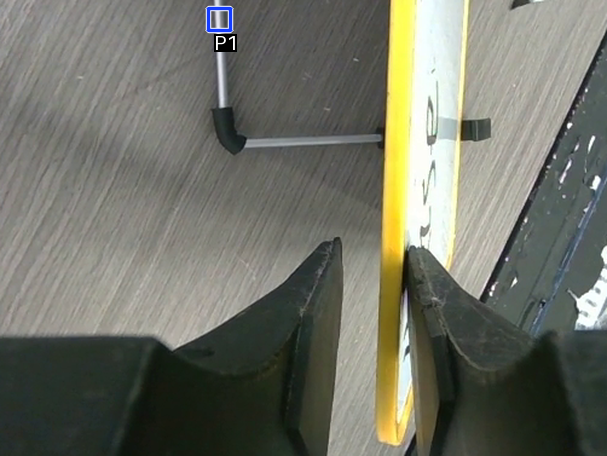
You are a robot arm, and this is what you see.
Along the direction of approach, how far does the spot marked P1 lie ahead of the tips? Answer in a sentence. The gripper's remaining advance to be level with the spot marked P1 is 0.16 metres.
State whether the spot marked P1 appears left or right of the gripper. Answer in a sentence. Aligning the TCP with the spot marked P1 requires a shift to the left.
